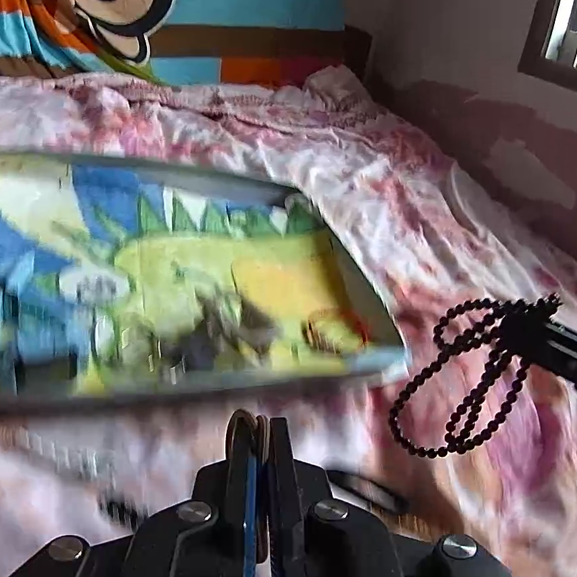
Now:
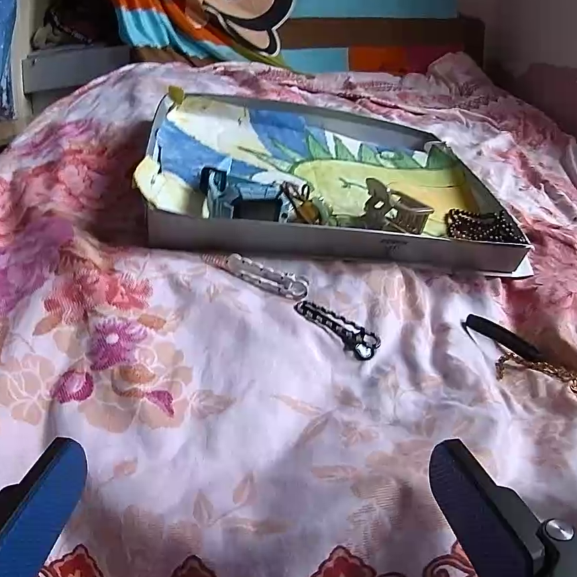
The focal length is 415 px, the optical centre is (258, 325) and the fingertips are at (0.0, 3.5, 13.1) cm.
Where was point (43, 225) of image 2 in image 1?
out of view
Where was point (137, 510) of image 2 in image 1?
out of view
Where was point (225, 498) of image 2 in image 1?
out of view
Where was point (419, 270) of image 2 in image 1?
[263, 399]
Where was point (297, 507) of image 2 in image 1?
out of view
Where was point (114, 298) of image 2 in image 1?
out of view
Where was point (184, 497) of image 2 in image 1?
out of view
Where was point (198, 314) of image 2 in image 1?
out of view
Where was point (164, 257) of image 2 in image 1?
out of view
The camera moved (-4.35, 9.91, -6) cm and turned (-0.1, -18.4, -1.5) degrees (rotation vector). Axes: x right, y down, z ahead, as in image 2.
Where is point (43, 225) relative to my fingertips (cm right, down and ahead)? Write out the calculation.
Match in image 1: out of view, so can't triangulate
Estimated depth ≈ 27.5 cm
Right of the camera ≈ -16.2 cm
Down from the camera ≈ -7.5 cm
From the fingertips = (right, down, depth) - fingertips = (-16.2, -7.5, 27.5) - (0.0, 3.5, 13.1) = (-16.2, -11.0, 14.4) cm
Would the fingertips close on that exact spot? no
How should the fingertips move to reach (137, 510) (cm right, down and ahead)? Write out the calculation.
Match in image 1: out of view, so can't triangulate
Estimated depth ≈ 14.7 cm
Right of the camera ≈ -4.8 cm
Down from the camera ≈ 7.3 cm
From the fingertips = (right, down, depth) - fingertips = (-4.8, 7.3, 14.7) - (0.0, 3.5, 13.1) = (-4.8, 3.8, 1.6) cm
Would the fingertips close on that exact spot? no
